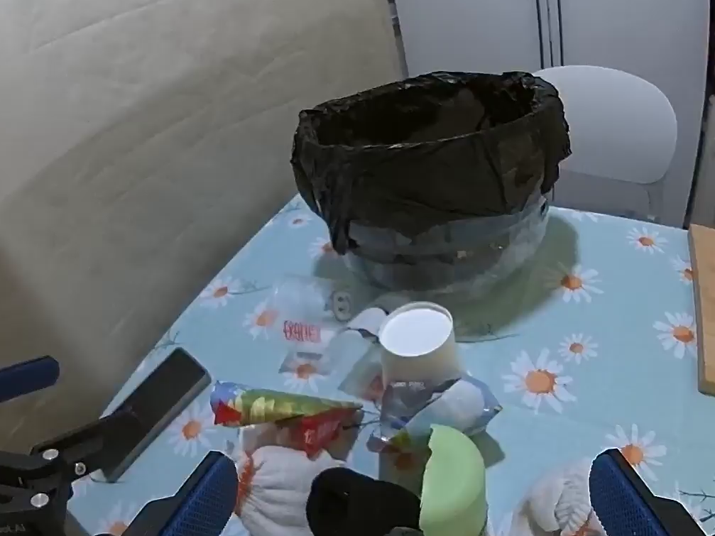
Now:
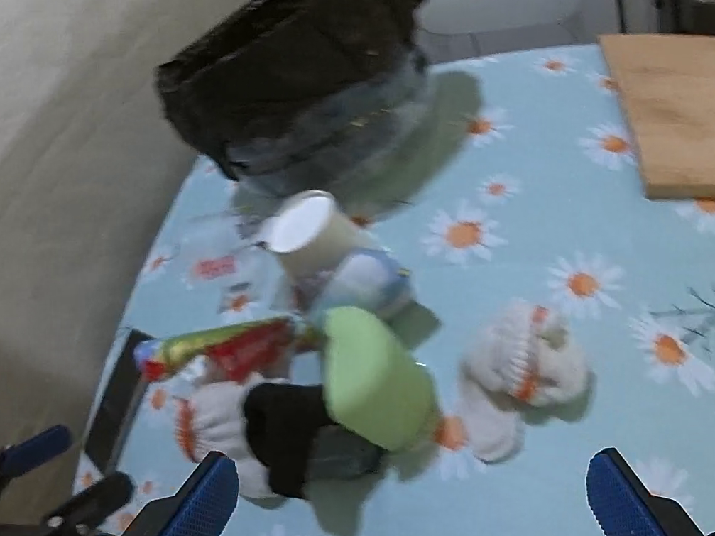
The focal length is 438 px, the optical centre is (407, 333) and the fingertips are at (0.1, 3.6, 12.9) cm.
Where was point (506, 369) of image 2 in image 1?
[565, 515]
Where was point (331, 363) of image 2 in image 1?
[424, 474]
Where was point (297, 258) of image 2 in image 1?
[406, 364]
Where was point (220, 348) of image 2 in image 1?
[307, 420]
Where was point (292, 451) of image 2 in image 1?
out of view
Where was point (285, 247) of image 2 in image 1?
[400, 350]
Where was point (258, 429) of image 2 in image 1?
[328, 510]
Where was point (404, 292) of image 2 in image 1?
[487, 423]
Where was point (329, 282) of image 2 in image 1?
[433, 399]
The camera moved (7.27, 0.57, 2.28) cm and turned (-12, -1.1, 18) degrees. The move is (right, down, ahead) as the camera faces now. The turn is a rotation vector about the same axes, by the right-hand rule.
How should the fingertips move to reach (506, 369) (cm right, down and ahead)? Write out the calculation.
In image 1: (565, 515)
Lens distortion: too large to triangulate
Depth by eye ≈ 23.4 cm
Right of the camera = (x − centre x) × depth ÷ focal length = (506 − 407) × 23.4 ÷ 438 = 5.3 cm
Down from the camera = (y − centre y) × depth ÷ focal length = (369 − 333) × 23.4 ÷ 438 = 1.9 cm
Offset = (right, down, depth) − fingertips = (5.3, 1.9, 23.4) − (0.1, 3.6, 12.9) = (5.2, -1.7, 10.5) cm
Would the fingertips close on that exact spot? no
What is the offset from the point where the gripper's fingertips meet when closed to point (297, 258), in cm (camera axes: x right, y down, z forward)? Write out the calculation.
In image 1: (406, 364)
Lens distortion: small
With the camera's turn undone = (406, 364) rotated by (12, 1.1, -18) degrees = (410, 271)
Disparity in x = 410 − 297 = 113 px
Pixels from centre = 410 − 407 = 3 px
Depth = (focal length × move right − pixels from centre × move ahead) ÷ disparity = (438 × 7.27 − 3 × 2.28) ÷ 113 = (3184.26 − 6.84) ÷ 113 = 3177.42 ÷ 113 = 28.1 cm
Right of the camera ≈ -7.2 cm
Down from the camera ≈ -4.9 cm
Offset = (right, down, depth) − fingertips = (-7.2, -4.9, 28.1) − (0.1, 3.6, 12.9) = (-7.3, -8.5, 15.2) cm
Would the fingertips close on that exact spot? no
